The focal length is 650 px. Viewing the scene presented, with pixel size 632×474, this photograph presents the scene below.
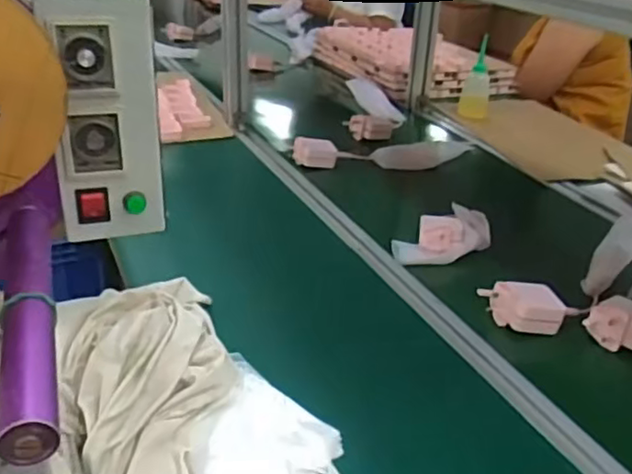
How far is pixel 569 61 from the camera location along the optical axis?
1641 millimetres

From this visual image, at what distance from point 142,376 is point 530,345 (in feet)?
1.457

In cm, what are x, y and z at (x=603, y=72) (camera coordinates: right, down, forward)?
(76.5, -44.0, 169.0)

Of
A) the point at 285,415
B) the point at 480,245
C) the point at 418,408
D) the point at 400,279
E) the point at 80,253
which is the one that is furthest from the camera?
the point at 80,253

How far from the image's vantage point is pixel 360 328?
773 millimetres

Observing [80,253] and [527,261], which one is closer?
[80,253]

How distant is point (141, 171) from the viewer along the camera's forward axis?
544 mm

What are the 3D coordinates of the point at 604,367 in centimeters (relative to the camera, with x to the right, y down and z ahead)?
(34.1, 15.4, 74.7)

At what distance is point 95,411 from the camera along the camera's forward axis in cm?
53.5

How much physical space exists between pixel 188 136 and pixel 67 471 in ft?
2.731

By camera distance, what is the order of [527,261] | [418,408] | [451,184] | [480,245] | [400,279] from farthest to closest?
[451,184], [527,261], [480,245], [400,279], [418,408]

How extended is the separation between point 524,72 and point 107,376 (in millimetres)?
1472

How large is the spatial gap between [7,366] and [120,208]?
0.225 m

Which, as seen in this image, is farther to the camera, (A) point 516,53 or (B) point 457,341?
(A) point 516,53

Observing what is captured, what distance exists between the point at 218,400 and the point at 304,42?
154.7cm

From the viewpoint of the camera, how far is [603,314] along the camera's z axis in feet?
2.378

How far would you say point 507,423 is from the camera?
612 mm

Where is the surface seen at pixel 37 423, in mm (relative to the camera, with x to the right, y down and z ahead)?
(-132, 88, 313)

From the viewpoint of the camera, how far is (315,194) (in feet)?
3.340

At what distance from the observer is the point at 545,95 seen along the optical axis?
5.582ft

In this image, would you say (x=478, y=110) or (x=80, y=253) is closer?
(x=80, y=253)

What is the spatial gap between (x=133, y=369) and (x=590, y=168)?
1213 mm

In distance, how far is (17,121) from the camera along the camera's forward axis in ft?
1.375
